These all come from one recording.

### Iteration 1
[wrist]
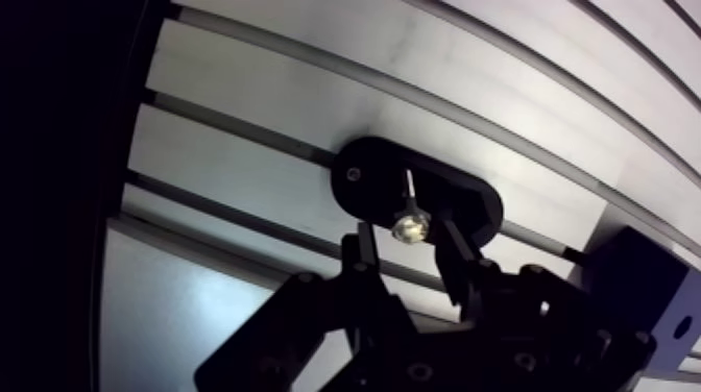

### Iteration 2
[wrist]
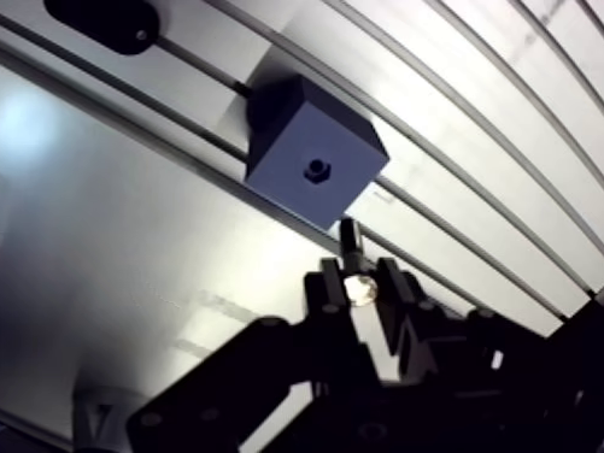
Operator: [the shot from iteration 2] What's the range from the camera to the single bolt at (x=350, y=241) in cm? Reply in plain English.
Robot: The picture puts the single bolt at (x=350, y=241) at a depth of 19.5 cm.
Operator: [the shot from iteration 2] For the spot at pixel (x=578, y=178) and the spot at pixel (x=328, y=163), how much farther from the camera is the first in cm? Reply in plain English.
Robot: Along the viewing axis, the spot at pixel (x=578, y=178) lies beyond the spot at pixel (x=328, y=163) by 9.4 cm.
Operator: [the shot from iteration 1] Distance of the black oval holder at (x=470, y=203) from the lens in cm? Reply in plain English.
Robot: The black oval holder at (x=470, y=203) sits 21.6 cm from the camera.
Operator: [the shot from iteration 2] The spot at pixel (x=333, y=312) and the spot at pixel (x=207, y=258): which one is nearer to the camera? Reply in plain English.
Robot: From the camera's viewpoint, the closer of the spot at pixel (x=333, y=312) and the spot at pixel (x=207, y=258) is the spot at pixel (x=333, y=312).
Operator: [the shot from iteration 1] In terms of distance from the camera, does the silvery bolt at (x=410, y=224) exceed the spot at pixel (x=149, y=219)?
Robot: No.
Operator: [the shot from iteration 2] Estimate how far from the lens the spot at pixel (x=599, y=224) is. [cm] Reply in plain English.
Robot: The depth at the spot at pixel (x=599, y=224) is 44.7 cm.
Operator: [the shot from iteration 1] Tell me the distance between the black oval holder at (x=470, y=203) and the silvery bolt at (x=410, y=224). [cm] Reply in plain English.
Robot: The direct distance between the black oval holder at (x=470, y=203) and the silvery bolt at (x=410, y=224) works out to 5.9 cm.
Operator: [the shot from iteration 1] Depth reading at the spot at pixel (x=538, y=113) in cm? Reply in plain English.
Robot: The picture puts the spot at pixel (x=538, y=113) at a depth of 20.8 cm.
